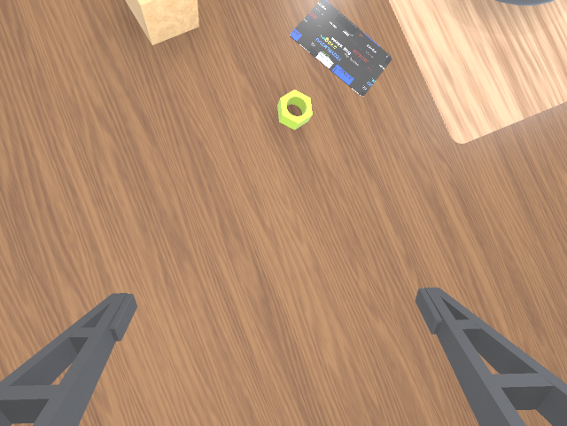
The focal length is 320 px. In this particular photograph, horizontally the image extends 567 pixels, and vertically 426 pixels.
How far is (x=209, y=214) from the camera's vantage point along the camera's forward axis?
0.25 meters

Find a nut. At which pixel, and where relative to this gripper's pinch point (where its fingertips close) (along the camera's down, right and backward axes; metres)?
(299, 102), offset (-0.122, 0.015, -0.163)

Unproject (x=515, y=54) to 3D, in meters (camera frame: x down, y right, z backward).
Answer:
(-0.166, 0.243, -0.338)

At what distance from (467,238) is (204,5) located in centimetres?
31.0

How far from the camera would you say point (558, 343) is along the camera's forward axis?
0.984 ft

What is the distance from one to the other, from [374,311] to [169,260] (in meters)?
0.17

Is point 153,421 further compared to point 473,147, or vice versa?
point 473,147

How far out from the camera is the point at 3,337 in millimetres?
213

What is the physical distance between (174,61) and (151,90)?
0.03m

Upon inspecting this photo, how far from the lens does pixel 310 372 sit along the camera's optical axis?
25.0cm

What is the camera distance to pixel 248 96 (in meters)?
0.27

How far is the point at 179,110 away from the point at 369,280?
8.23 inches

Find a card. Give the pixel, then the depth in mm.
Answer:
(341,47), 296 mm

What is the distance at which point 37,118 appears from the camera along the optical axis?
0.775ft

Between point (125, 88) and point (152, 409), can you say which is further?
point (125, 88)

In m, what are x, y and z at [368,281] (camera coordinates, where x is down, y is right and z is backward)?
(0.058, 0.072, -0.270)

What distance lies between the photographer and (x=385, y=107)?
0.30 m

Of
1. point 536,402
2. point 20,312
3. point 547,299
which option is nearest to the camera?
point 536,402

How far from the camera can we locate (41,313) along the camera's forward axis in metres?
0.22
